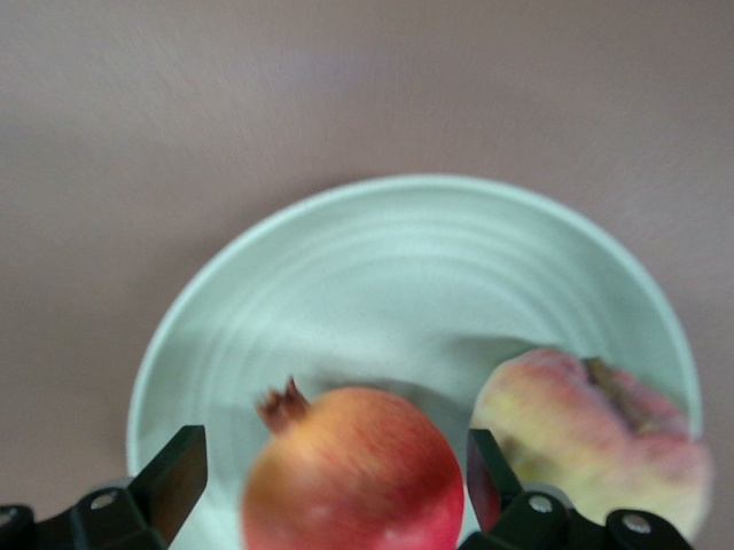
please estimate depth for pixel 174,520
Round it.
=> Around 13 centimetres.
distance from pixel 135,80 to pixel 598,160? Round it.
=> It comes to 19 centimetres.
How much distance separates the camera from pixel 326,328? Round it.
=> Estimated at 19 centimetres.
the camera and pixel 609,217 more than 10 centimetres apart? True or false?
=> True.
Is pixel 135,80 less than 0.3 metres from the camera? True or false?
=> True.
